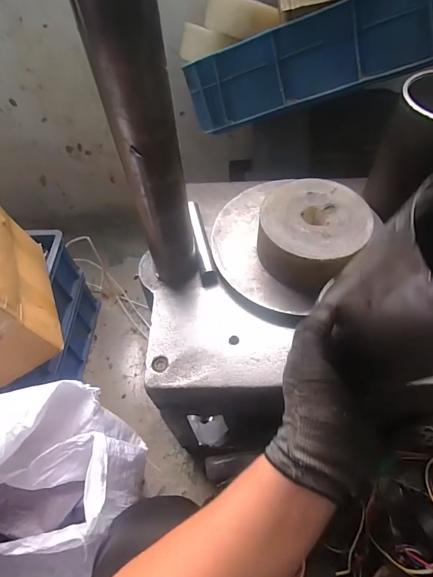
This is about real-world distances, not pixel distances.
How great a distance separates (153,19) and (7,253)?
18.14 inches

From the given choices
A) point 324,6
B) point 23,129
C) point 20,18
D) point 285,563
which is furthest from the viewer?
point 23,129

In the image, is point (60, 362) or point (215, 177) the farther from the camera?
point (215, 177)

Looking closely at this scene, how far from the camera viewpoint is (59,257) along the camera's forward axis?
803 millimetres

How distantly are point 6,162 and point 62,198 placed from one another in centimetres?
19.5

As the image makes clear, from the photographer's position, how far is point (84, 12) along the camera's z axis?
0.848 feet

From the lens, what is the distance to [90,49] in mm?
282

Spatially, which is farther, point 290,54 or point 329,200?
point 290,54

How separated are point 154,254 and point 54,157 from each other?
766mm

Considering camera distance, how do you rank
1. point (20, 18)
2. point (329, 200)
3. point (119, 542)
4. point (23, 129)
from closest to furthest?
point (119, 542) → point (329, 200) → point (20, 18) → point (23, 129)

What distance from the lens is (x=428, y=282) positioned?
0.626ft

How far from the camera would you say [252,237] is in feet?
1.79

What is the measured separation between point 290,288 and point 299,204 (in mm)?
117

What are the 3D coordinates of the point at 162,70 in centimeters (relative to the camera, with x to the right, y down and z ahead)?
(-4.6, -18.8, 30.4)

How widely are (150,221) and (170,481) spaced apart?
0.59 metres

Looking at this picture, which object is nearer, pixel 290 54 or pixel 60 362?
pixel 290 54

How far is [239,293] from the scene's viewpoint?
0.49m

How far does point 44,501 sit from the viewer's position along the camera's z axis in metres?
0.50

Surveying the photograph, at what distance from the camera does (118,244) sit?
1.18 m

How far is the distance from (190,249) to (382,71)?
0.42 metres

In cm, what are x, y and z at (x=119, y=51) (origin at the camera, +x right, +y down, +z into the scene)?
(-7.6, -18.5, 27.5)

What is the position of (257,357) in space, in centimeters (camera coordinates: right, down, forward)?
(5.3, 9.0, 45.7)

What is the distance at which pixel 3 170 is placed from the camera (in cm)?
106.9
